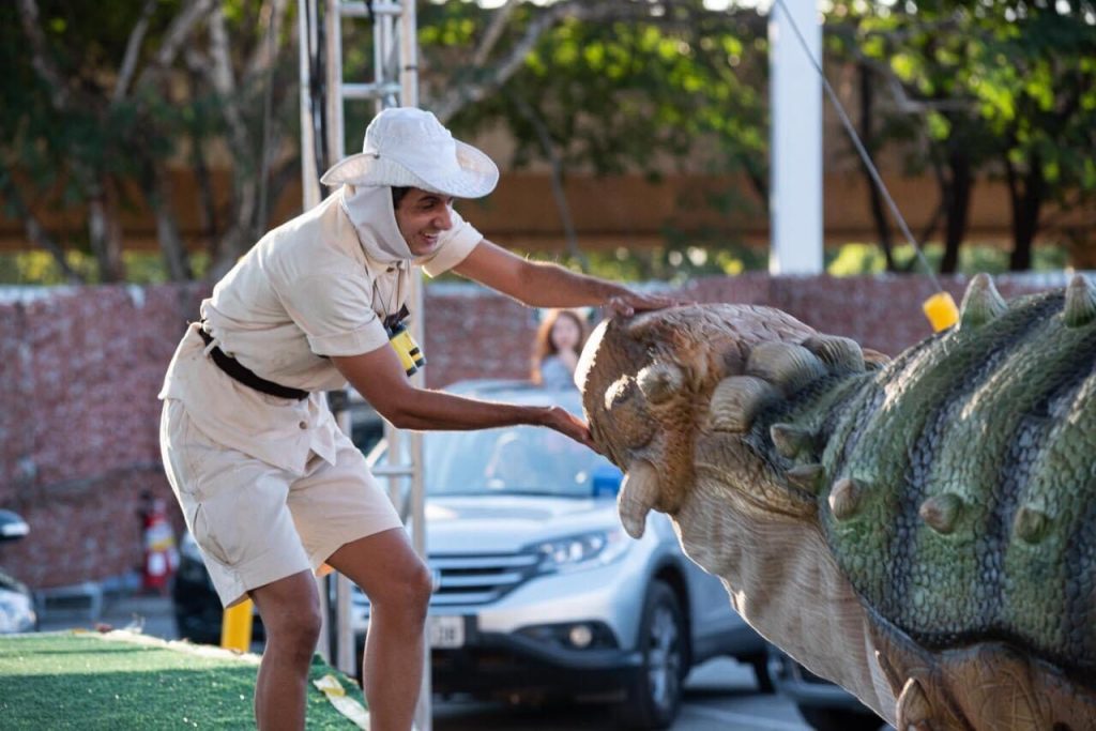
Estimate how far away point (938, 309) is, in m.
7.517
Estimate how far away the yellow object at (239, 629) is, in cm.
1184.0
